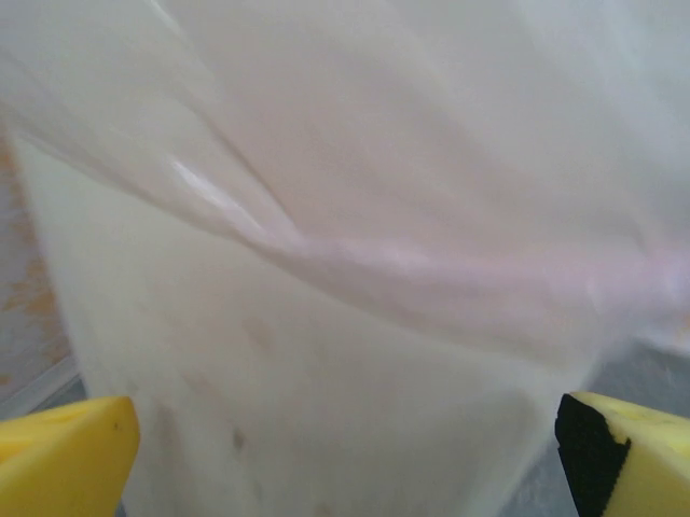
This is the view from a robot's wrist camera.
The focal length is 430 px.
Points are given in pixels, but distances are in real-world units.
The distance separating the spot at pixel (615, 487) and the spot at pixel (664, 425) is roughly 14 mm.
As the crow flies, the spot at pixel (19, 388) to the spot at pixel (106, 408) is 305 mm.
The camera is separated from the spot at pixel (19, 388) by 315 mm.
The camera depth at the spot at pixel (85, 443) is 79 mm.
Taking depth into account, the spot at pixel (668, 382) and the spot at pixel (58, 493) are 479 mm apart.
